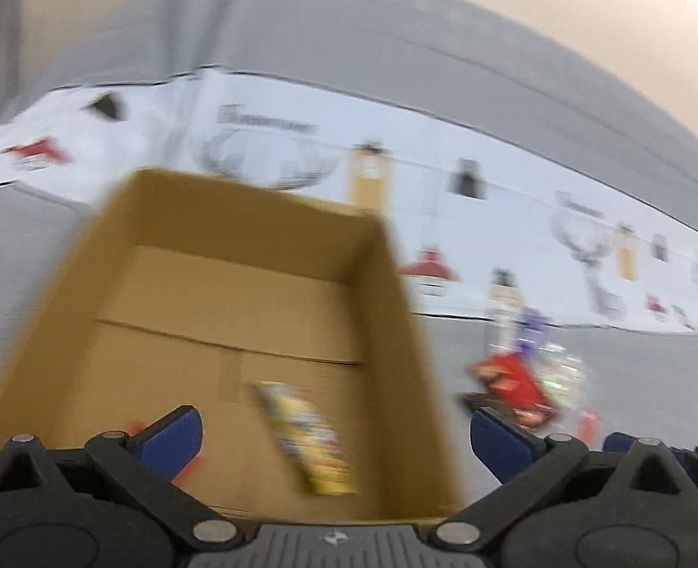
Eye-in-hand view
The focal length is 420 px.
Between point (365, 13) and point (390, 130), what's the distance?
[A] 112 cm
[B] 38 cm
[C] 22 cm
[D] 65 cm
C
Between point (216, 355) and point (542, 405), what's the distance?
[A] 38 cm
[B] 59 cm
[C] 90 cm
A
Between point (81, 466) and point (16, 326), what's the distance?
[A] 21 cm
[B] 44 cm
[C] 62 cm
[D] 31 cm
A
distance from camera to point (16, 326)?
[A] 21 cm
[B] 31 cm
A
Give me the depth of point (542, 405).
[A] 70 cm
[B] 30 cm
[C] 46 cm
[D] 20 cm
C
